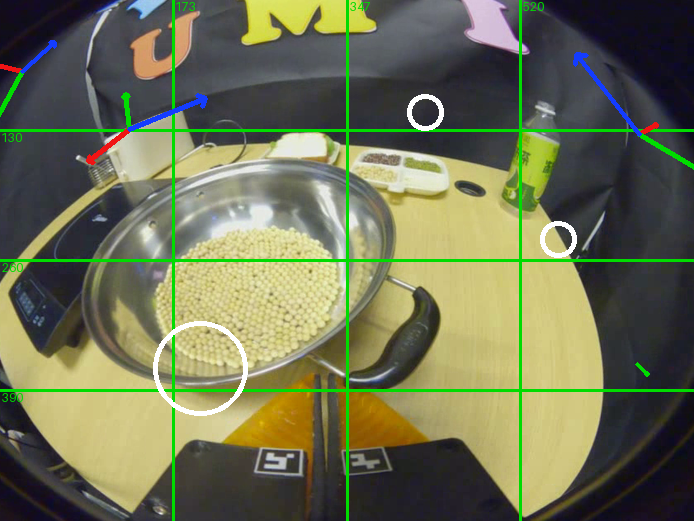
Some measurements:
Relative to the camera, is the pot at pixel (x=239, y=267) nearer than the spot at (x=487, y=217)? Yes
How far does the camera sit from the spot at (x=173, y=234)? Roughly 259 mm
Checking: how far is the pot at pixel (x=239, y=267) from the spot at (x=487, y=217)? Roughly 331 mm
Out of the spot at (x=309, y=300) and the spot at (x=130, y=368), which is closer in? The spot at (x=130, y=368)
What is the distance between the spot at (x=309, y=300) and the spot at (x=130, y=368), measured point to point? Roughly 154 mm
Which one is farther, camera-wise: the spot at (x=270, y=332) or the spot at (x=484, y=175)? The spot at (x=484, y=175)
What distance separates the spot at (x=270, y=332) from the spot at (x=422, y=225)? Roughly 227 mm
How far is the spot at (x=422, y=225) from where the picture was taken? Roughly 319 mm
